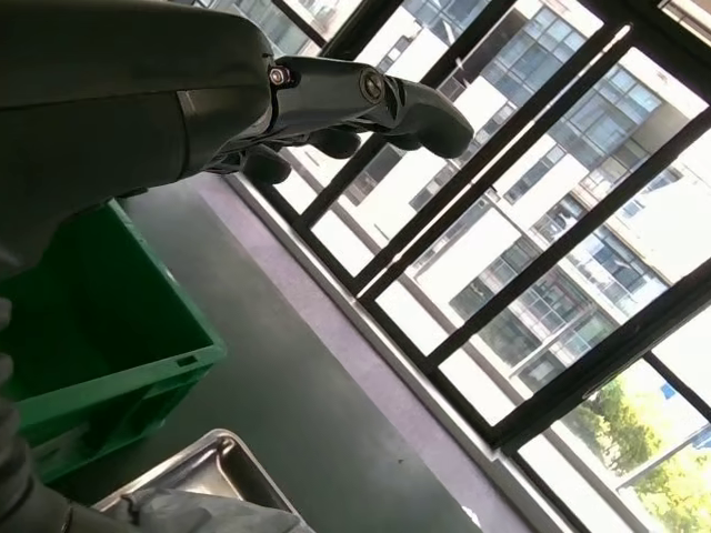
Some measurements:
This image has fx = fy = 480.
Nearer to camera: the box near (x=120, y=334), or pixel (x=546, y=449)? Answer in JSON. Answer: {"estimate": "box near (x=120, y=334)"}
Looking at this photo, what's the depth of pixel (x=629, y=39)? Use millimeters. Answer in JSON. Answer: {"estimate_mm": 2658}
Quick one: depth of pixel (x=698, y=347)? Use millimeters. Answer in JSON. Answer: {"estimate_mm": 2655}
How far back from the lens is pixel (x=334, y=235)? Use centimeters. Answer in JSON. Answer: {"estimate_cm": 342.4}
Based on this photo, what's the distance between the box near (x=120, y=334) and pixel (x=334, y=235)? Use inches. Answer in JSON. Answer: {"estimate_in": 118.0}
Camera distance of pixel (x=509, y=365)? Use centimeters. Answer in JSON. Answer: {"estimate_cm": 309.4}
